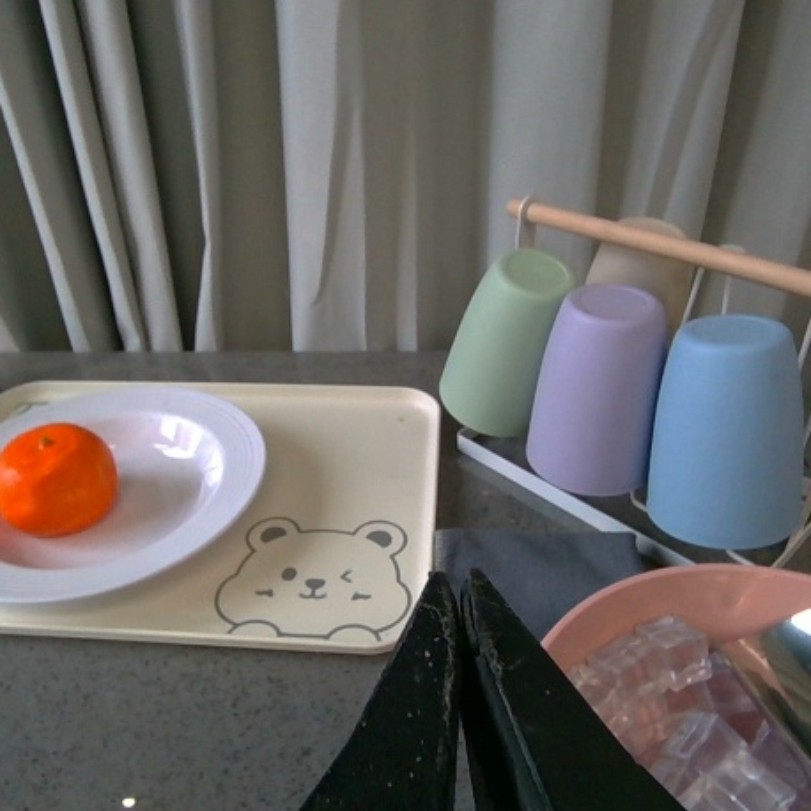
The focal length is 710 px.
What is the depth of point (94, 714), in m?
0.349
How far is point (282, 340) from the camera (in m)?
0.692
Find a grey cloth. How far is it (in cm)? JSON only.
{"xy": [544, 574], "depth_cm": 39.9}
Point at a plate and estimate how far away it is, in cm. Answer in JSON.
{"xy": [190, 452], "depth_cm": 52.3}
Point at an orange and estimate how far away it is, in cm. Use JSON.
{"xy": [55, 473], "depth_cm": 43.2}
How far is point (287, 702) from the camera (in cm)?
35.0
